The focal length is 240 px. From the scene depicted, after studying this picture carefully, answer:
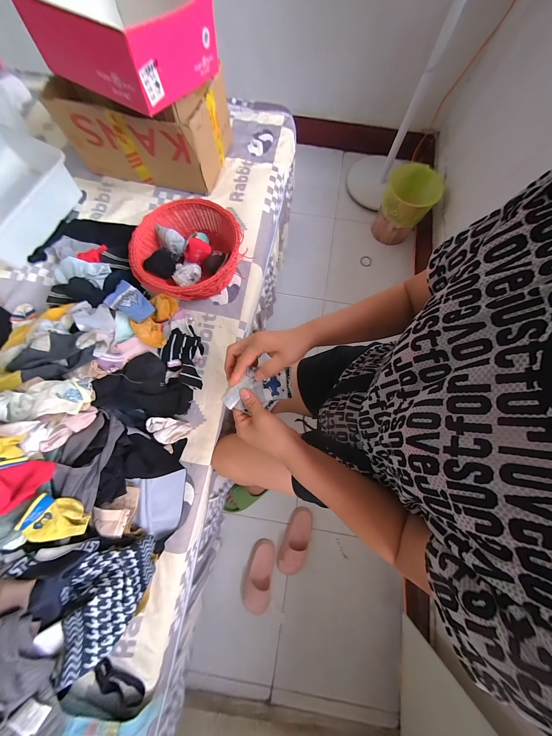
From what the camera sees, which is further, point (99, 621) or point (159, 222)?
point (159, 222)

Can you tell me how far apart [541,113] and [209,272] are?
1188 millimetres

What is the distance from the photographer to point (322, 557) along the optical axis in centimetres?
90.0

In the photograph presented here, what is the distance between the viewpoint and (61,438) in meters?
0.450

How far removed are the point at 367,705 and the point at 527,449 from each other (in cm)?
126.8

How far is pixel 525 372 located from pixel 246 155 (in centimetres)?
97.2

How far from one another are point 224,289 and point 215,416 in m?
0.351

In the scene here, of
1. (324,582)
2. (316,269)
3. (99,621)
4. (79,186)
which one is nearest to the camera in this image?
(99,621)

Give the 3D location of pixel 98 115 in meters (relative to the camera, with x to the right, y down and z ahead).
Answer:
(-0.443, -0.632, 0.594)

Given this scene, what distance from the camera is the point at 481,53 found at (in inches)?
36.83

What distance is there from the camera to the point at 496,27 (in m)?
0.858

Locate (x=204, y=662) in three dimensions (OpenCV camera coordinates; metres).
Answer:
(-0.243, 0.997, 0.805)

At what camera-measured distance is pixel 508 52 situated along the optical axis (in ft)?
2.783

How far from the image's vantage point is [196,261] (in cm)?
64.8

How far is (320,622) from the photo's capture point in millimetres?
857

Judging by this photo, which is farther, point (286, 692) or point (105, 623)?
point (286, 692)

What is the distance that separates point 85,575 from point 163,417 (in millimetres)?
283

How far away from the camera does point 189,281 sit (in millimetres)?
647

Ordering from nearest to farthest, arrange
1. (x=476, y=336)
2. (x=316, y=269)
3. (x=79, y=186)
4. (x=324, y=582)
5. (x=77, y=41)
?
1. (x=476, y=336)
2. (x=77, y=41)
3. (x=79, y=186)
4. (x=324, y=582)
5. (x=316, y=269)

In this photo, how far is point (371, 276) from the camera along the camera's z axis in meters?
1.204

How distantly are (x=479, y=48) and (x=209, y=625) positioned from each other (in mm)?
2344

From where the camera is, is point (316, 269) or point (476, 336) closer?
point (476, 336)

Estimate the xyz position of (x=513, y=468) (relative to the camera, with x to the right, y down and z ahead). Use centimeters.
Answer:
(16.7, 7.0, 16.7)
